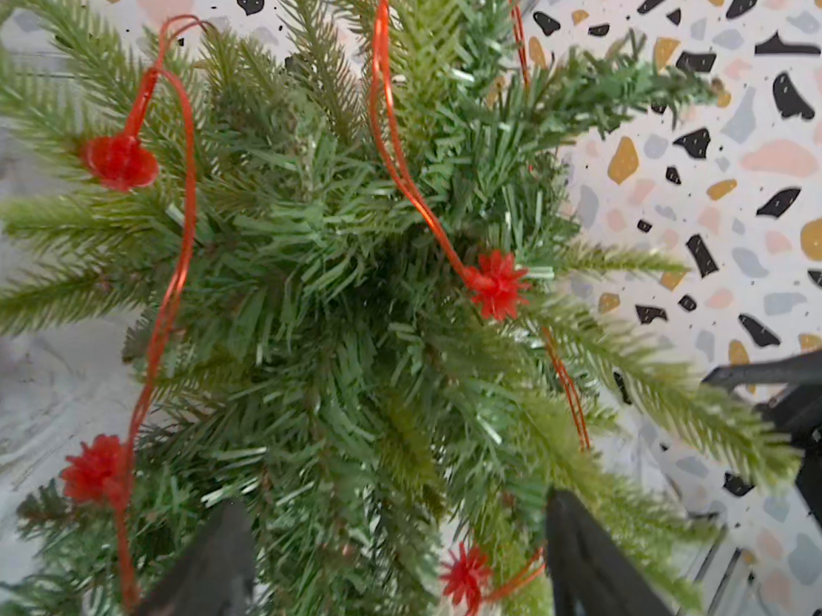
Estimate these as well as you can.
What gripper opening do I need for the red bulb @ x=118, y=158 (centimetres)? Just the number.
1.5
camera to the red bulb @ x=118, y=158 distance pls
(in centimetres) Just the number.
14.2
